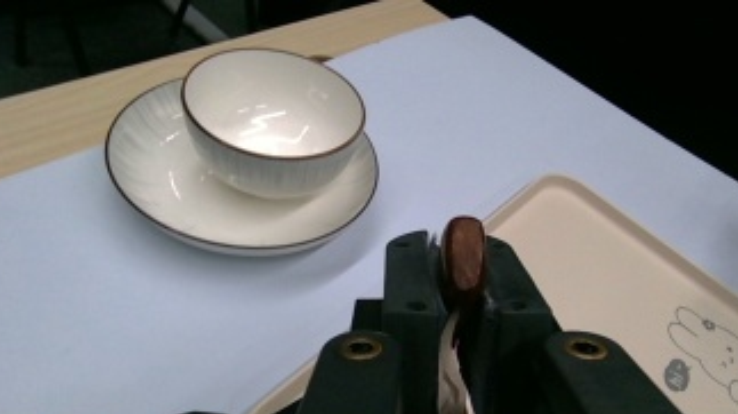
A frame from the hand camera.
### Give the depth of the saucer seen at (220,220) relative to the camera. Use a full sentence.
The distance from the camera to the saucer seen at (220,220) is 33.2 cm.

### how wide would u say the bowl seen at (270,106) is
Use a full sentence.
The breadth of the bowl seen at (270,106) is about 11.2 cm.

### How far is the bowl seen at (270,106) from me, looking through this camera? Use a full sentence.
Relative to the camera, the bowl seen at (270,106) sits at a depth of 35.8 cm.

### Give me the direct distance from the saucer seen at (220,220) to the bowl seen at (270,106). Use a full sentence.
The distance from the saucer seen at (220,220) to the bowl seen at (270,106) is 9.3 cm.

